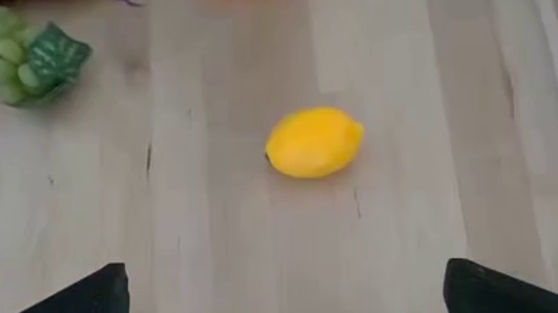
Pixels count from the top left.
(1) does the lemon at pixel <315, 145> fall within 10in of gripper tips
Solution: yes
